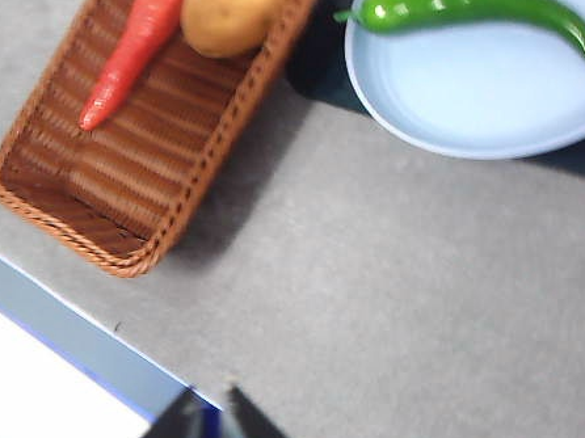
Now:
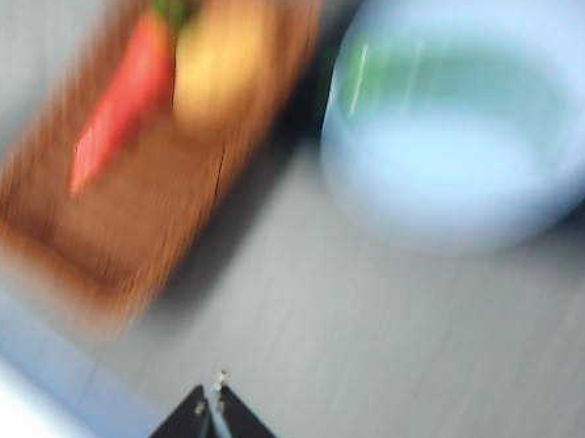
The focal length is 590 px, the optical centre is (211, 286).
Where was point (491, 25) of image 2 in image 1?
out of view
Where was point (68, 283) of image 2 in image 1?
[87, 238]
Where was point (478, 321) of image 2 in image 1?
[520, 248]
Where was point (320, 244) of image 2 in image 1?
[346, 178]
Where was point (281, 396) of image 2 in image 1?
[312, 340]
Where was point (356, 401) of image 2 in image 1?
[391, 341]
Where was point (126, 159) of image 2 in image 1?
[137, 103]
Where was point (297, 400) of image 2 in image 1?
[329, 343]
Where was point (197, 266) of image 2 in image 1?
[218, 211]
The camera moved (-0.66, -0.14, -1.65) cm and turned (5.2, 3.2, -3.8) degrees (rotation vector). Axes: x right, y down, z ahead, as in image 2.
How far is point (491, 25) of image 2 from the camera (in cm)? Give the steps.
Same point in image 1: out of view, so can't triangulate
Depth ≈ 43.5 cm
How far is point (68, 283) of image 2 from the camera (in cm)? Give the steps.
Same point in image 1: (87, 238)
Lens distortion: small
With the camera's turn undone = (87, 238) rotated by (-5.2, -3.2, 3.8) degrees = (54, 282)
Parallax in x = 54 − 68 = -14 px
Pixels from centre = 54 − 211 = -157 px
Depth = (focal length × move right − pixels from centre × move ahead) ÷ parallax = (590 × (-0.66) − (-157) × (-1.65)) ÷ (-14) = (-389.4 − 259.05) ÷ (-14) = -648.45 ÷ (-14) = 46.3 cm
